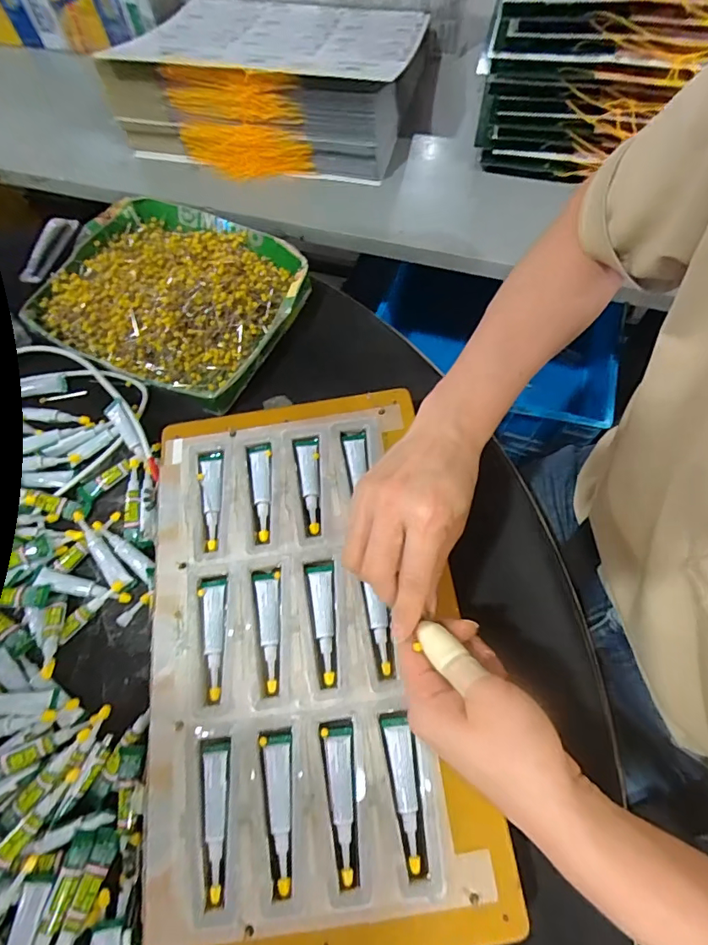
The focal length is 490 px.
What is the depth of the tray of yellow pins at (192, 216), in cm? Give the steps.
Endpoints: (75, 240), (285, 333)
Physical size ≈ 25.4 cm
Apparent size = √((285 − 75)² + (333 − 240)²) = 230 px
Distance = focal length × physical size ÷ apparent size = 490 × 25.4 ÷ 230 = 54.1 cm
